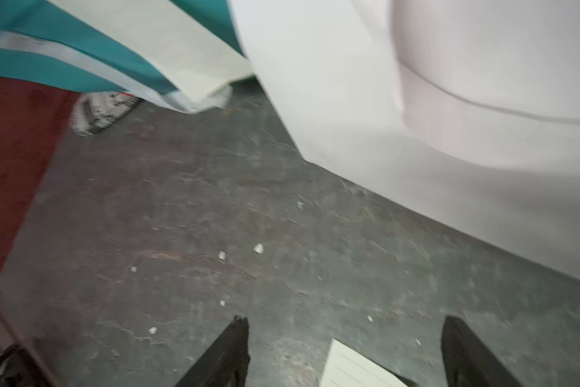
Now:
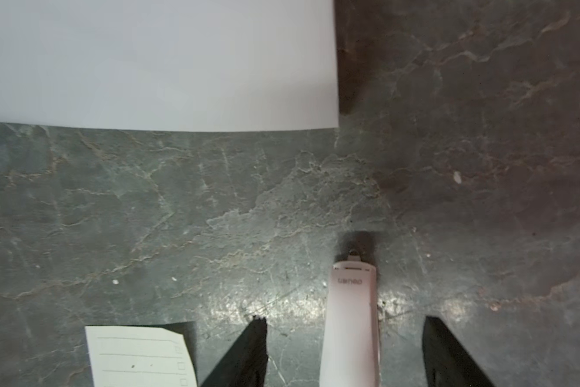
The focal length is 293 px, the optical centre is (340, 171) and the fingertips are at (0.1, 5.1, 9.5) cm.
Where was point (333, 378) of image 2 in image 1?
out of view
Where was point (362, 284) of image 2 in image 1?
out of view
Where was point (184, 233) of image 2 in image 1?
[440, 310]
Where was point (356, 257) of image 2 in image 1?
out of view
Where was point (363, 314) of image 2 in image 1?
out of view
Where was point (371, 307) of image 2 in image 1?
out of view
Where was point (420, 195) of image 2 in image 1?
out of view
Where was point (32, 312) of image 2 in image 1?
[300, 307]
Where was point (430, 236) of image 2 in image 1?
out of view
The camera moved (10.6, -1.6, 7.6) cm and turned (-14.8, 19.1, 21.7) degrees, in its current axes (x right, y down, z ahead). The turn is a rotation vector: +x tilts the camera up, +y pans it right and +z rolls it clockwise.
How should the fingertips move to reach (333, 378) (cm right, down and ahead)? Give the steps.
Match in image 1: out of view, so can't triangulate
Depth ≈ 12.7 cm
Right of the camera ≈ -0.3 cm
Down from the camera ≈ 8.4 cm
From the fingertips = (right, down, depth) - fingertips = (-0.3, 8.4, 12.7) - (0.1, 5.1, 9.5) = (-0.4, 3.3, 3.2) cm
Between the fingers? no
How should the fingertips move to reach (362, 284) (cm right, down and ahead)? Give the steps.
Match in image 1: out of view, so can't triangulate
Depth ≈ 13.4 cm
Right of the camera ≈ 1.0 cm
Down from the camera ≈ 4.8 cm
From the fingertips = (right, down, depth) - fingertips = (1.0, 4.8, 13.4) - (0.1, 5.1, 9.5) = (0.9, -0.3, 3.9) cm
Between the fingers? no
